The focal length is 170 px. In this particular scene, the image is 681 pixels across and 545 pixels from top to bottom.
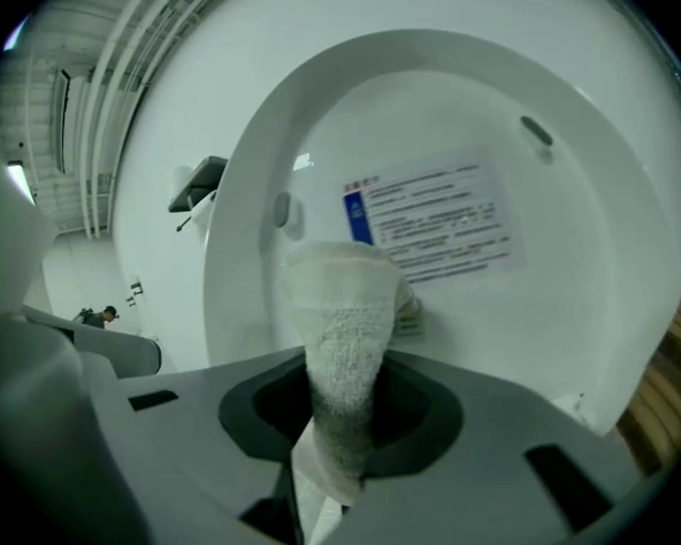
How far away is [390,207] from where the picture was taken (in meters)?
0.142

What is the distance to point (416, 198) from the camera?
0.134m

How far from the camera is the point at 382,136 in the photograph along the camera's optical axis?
13.9 centimetres

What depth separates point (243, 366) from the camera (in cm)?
6.8

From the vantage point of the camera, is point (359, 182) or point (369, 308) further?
point (359, 182)

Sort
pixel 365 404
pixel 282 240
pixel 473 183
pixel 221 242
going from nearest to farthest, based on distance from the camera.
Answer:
pixel 365 404 → pixel 473 183 → pixel 221 242 → pixel 282 240

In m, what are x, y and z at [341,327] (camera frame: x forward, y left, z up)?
(0.071, 0.000, -0.023)

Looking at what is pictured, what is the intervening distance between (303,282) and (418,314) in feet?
0.358

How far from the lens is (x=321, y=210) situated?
160 millimetres

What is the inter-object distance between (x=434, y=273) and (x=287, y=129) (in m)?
0.217

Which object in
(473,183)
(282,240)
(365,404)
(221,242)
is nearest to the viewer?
(365,404)

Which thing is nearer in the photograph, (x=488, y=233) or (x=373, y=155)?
(x=488, y=233)

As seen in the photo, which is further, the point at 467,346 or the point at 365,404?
the point at 467,346

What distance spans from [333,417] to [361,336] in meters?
0.045

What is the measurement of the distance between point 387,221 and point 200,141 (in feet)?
2.250

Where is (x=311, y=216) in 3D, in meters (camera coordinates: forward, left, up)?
(0.163, 0.029, 0.054)

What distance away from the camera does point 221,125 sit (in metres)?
0.358

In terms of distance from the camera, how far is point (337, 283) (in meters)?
0.074

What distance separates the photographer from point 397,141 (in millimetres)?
135

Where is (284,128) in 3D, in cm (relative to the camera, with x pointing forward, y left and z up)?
(15.7, 6.4, 16.4)

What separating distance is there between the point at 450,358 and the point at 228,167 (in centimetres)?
27.3

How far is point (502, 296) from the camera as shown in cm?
11.6

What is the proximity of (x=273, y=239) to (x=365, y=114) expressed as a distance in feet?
0.547
